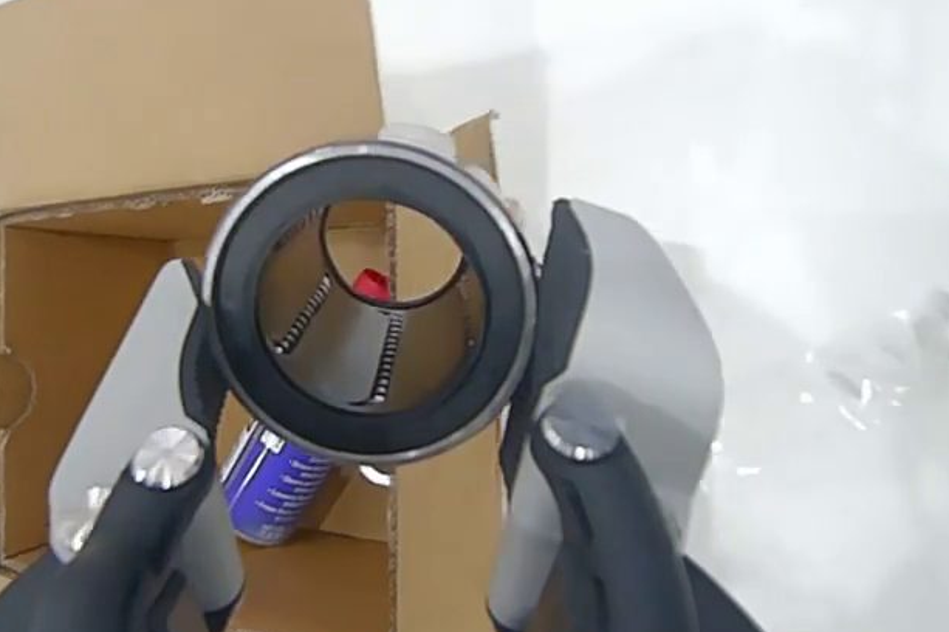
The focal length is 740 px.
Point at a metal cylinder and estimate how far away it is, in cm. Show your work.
Location: (356, 377)
Edge pixels: (336, 145), (411, 458)
Size in the image = sqrt((411 - 336)^2 + (458 - 145)^2) = 322 px
True size ≈ 5.0 cm
Depth = focal length * true size / size in the image = 740 * 5.0 / 322 = 11.5 cm
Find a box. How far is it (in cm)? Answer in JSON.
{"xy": [123, 99], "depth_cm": 40.1}
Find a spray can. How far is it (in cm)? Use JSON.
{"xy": [273, 479], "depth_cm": 47.3}
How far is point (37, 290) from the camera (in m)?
0.505
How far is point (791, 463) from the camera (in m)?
0.385
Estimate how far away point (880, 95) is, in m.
0.367
